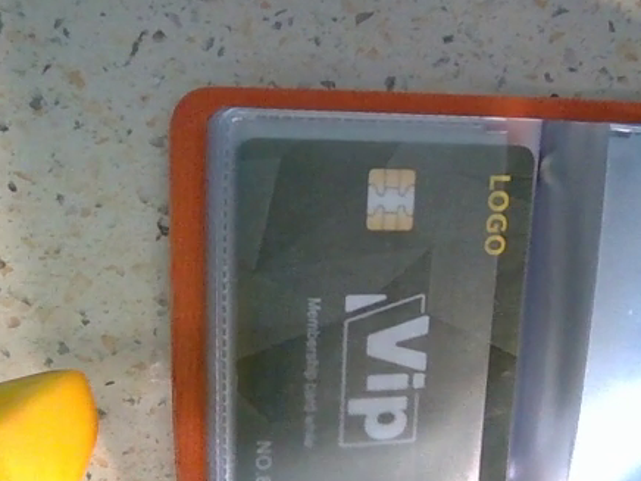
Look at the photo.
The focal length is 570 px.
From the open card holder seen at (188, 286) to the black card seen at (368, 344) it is 3.7 centimetres.
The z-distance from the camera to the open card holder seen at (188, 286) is 11.5 centimetres.
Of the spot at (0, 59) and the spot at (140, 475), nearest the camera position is the spot at (0, 59).
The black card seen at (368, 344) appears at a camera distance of 11.6 centimetres.
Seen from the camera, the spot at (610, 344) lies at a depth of 12.0 centimetres.
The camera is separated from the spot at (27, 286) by 11.5 centimetres.
